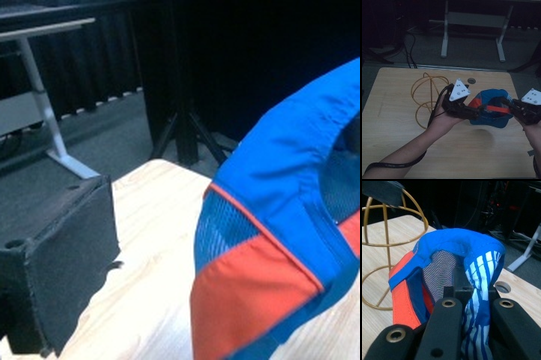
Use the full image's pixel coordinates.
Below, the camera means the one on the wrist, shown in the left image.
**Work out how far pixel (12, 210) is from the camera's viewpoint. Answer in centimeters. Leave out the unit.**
158.2

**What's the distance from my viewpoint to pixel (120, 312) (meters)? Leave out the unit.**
0.385

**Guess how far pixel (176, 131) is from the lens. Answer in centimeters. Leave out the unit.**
163.4

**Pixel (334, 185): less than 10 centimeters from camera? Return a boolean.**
false

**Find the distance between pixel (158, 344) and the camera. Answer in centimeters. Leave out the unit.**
34.7

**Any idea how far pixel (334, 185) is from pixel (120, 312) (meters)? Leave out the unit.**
0.305

